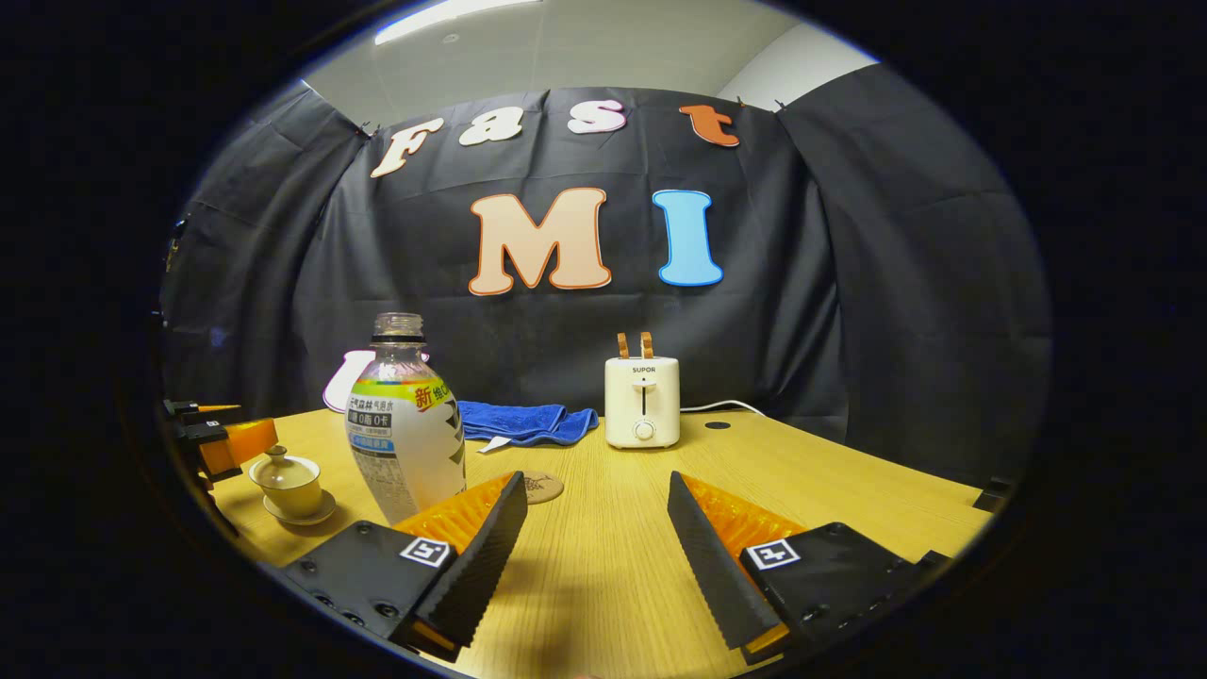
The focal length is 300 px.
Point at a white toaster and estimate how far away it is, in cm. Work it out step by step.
Pixel: (638, 378)
Endpoints: (605, 402), (679, 402)
Apparent size = 679 - 605 = 74 px
Physical size ≈ 11.9 cm
Depth = focal length · physical size / apparent size = 300 · 11.9 / 74 = 48.2 cm
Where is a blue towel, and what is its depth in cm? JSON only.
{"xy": [534, 425], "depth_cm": 57.8}
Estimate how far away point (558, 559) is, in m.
0.19
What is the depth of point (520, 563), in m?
0.18
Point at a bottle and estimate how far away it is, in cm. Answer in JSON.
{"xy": [404, 430], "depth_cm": 10.9}
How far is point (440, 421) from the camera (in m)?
0.13
